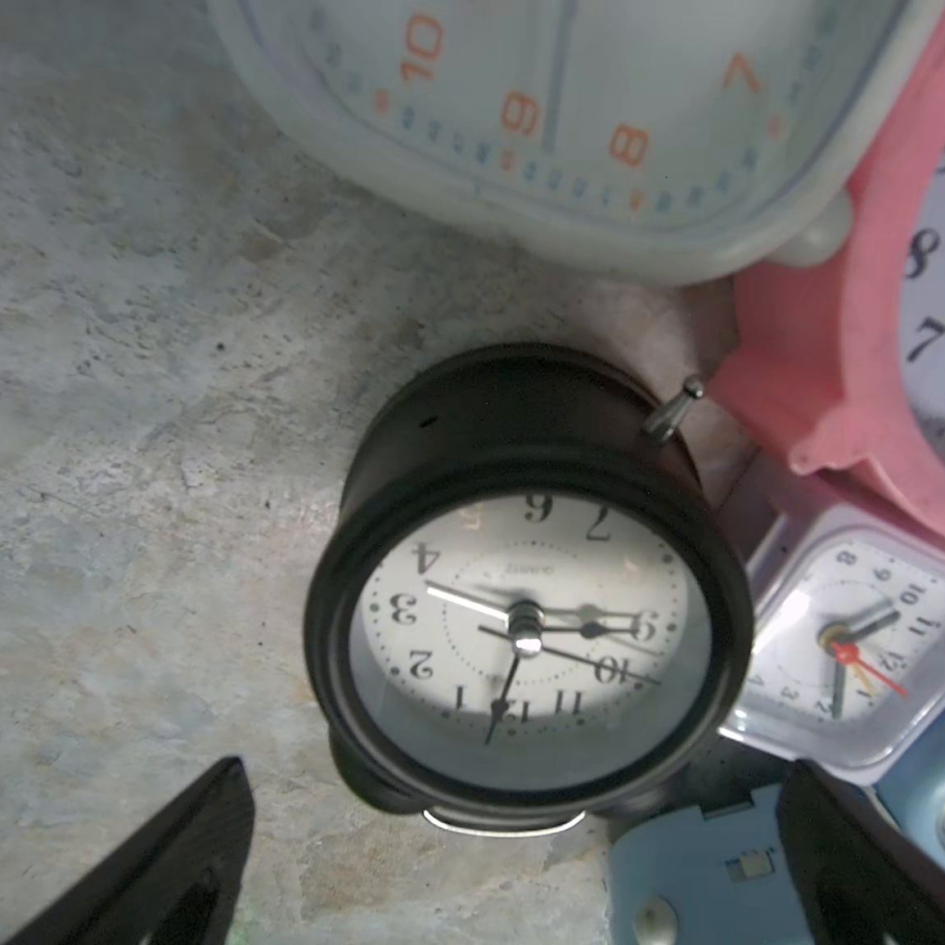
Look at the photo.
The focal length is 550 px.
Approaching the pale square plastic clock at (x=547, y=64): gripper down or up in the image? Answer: up
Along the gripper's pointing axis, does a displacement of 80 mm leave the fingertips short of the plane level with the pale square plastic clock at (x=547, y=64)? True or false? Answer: false
